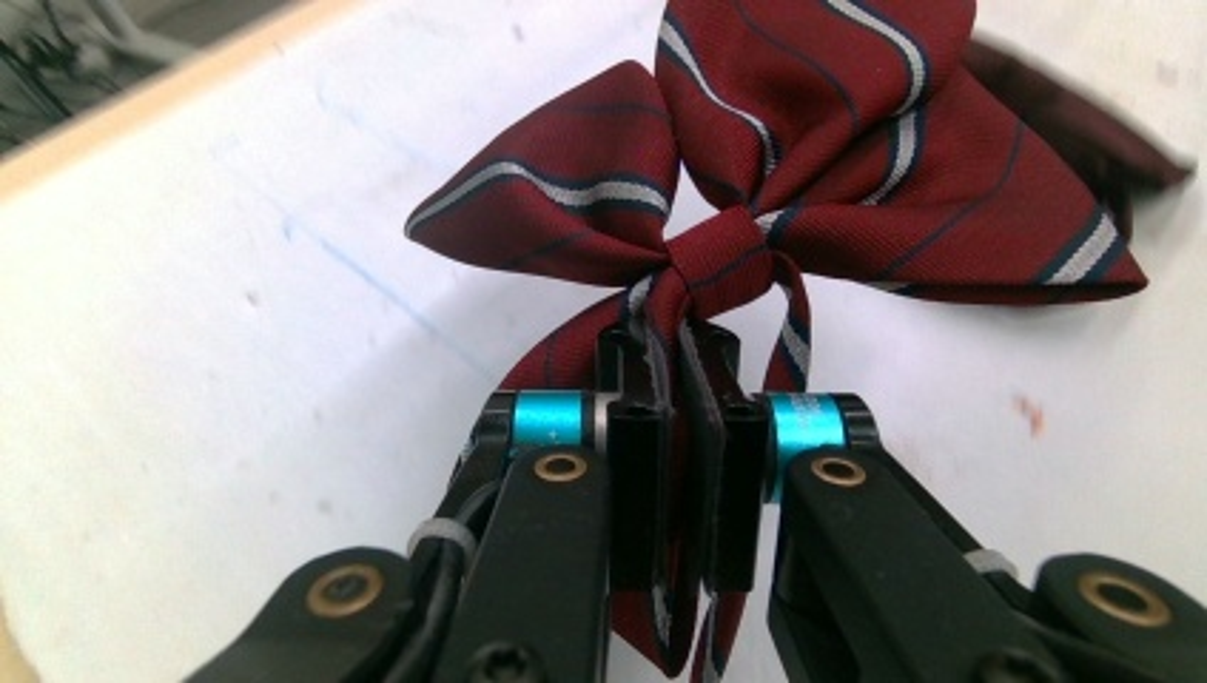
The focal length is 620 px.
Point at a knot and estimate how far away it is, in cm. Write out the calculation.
Position in the image: (718, 251)
Endpoints: (701, 221), (742, 303)
Size in the image = √((742 - 701)² + (303 - 221)²) = 92 px
Physical size ≈ 1.4 cm
Depth = focal length × physical size / size in the image = 620 × 1.4 / 92 = 9.4 cm
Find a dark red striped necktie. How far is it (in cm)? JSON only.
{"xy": [903, 169], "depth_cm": 10.0}
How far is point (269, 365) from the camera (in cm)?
20.7
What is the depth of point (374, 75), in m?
0.293
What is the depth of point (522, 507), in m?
0.064
